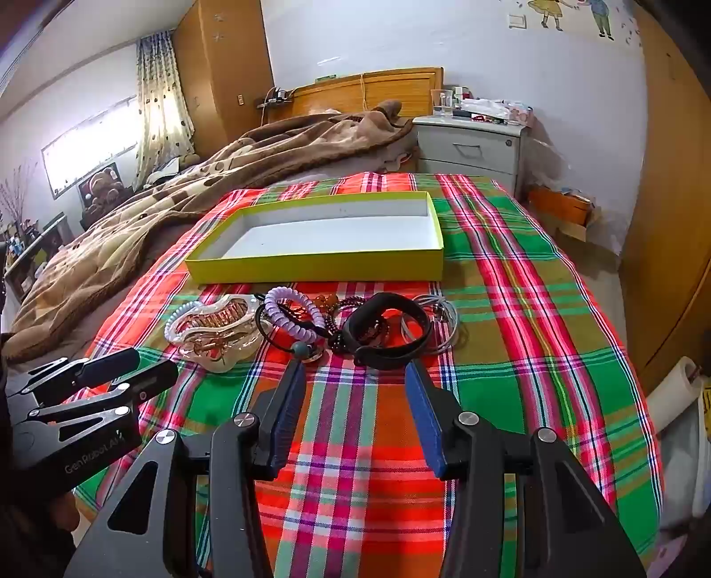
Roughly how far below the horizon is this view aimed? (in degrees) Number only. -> 40
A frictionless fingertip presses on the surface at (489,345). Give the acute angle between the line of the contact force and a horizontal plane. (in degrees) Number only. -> 90
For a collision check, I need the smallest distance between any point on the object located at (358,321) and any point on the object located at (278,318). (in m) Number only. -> 0.026
